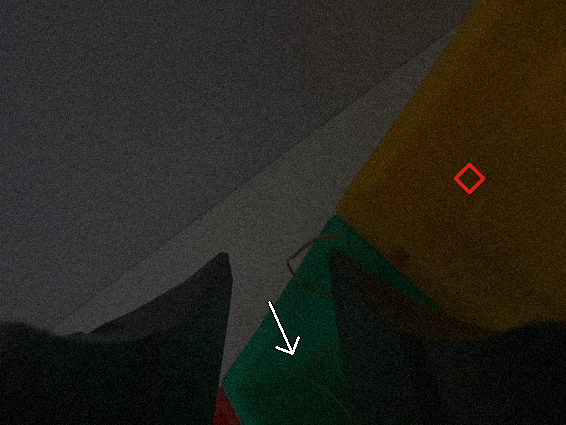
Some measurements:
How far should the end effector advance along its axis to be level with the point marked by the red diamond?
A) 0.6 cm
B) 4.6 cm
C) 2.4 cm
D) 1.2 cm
B) 4.6 cm
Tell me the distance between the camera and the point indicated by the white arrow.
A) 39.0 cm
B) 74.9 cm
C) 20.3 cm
C) 20.3 cm
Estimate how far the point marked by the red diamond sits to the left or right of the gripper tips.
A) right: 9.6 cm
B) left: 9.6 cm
A) right: 9.6 cm
